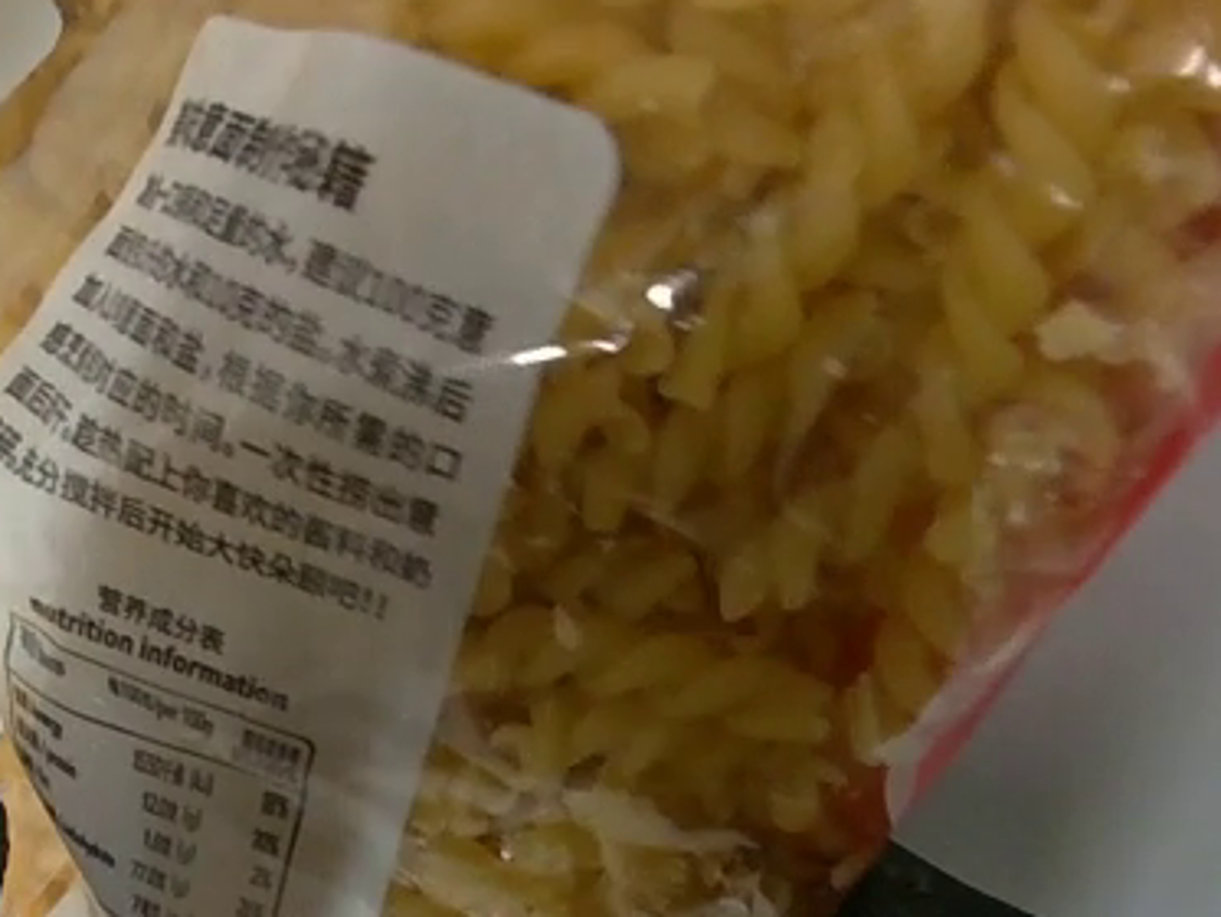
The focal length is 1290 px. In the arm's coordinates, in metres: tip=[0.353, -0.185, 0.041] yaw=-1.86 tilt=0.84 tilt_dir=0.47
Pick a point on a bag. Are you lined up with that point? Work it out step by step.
Bag: at (492, 358)
Where the gripper would land if lowered straight down: (370, 791)
Offset right in the image ≈ 0.038 m
Offset up in the image ≈ 0.053 m
Image right, in the arm's axes = (cos(yaw), sin(yaw)) = (cos(-1.86), sin(-1.86)) = (-0.285, -0.958)
Image up, in the arm's axes = (-sin(yaw), cos(yaw)) = (0.958, -0.285)
Move = offset right × image right + offset up × image up = 0.038 × (-0.285, -0.958) + 0.053 × (0.958, -0.285) = (0.040, -0.052) m
New position = tip + move = (0.353, -0.185) + (0.040, -0.052) = (0.393, -0.237) m
Length of the move = √(0.040² + (-0.052)²) = 0.066 m
Lined up (within 0.02 m)? 0.066 ≥ 0.02, so no
